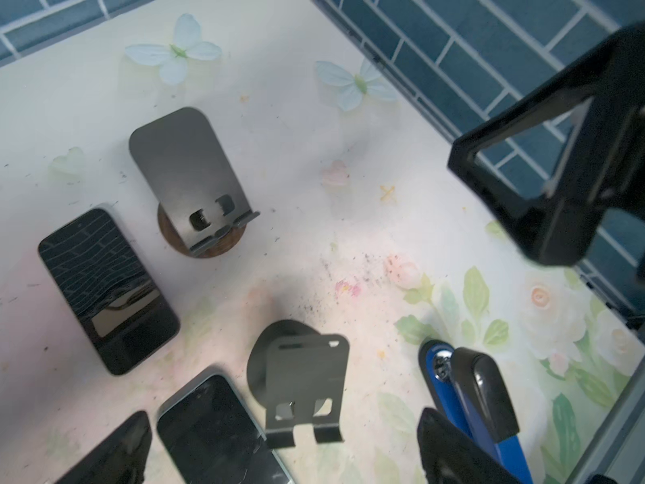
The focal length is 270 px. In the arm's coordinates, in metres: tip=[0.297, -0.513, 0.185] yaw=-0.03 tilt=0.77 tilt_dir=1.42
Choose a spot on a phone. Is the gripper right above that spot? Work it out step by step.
Phone: at (127, 318)
Going straight down, the gripper lands at: (258, 380)
Error right in the image ≈ -0.125 m
Error up in the image ≈ 0.052 m
Image right, in the arm's axes = (cos(yaw), sin(yaw)) = (cos(-0.03), sin(-0.03)) = (1.000, -0.030)
Image up, in the arm's axes = (-sin(yaw), cos(yaw)) = (0.030, 1.000)
Move = error right * image right + error up * image up = -0.125 * (1.000, -0.030) + 0.052 * (0.030, 1.000) = (-0.123, 0.056) m
Target = tip + move = (0.297, -0.513) + (-0.123, 0.056) = (0.174, -0.457) m
Length of the move = sqrt((-0.123)^2 + 0.056^2) = 0.135 m
Lined up (within 0.02 m)? 0.135 >= 0.02, so no
